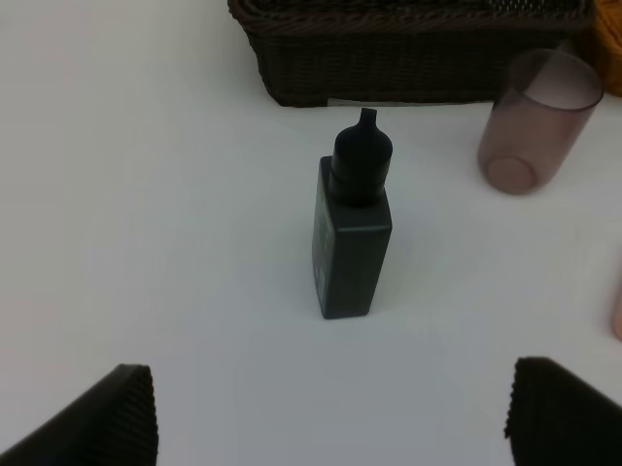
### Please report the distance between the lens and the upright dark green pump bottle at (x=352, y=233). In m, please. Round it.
approximately 0.33 metres

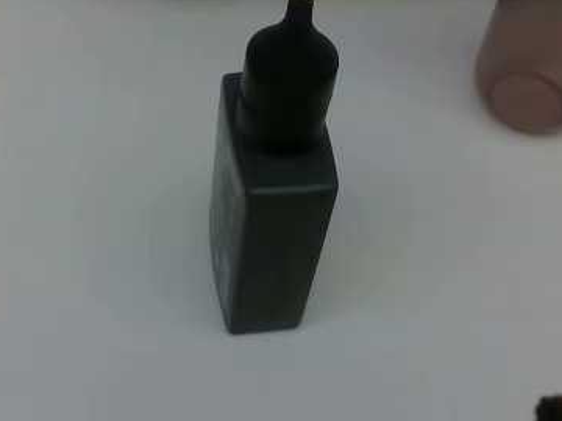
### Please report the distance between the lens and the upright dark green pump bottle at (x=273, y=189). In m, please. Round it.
approximately 0.33 metres

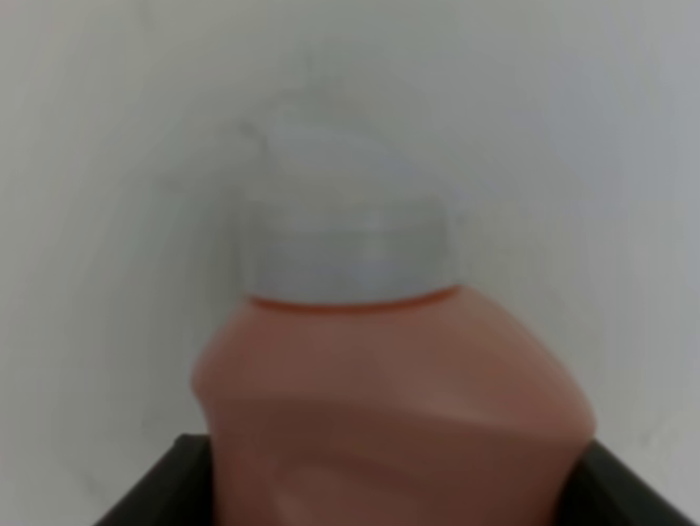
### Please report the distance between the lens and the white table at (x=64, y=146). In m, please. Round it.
approximately 0.14 metres

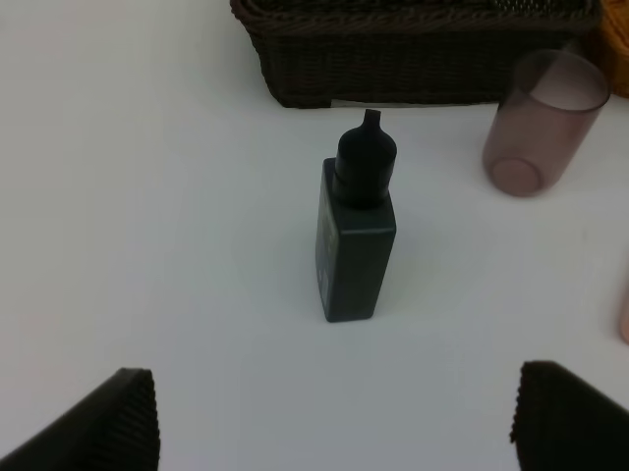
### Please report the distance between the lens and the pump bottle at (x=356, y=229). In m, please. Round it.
approximately 0.33 metres

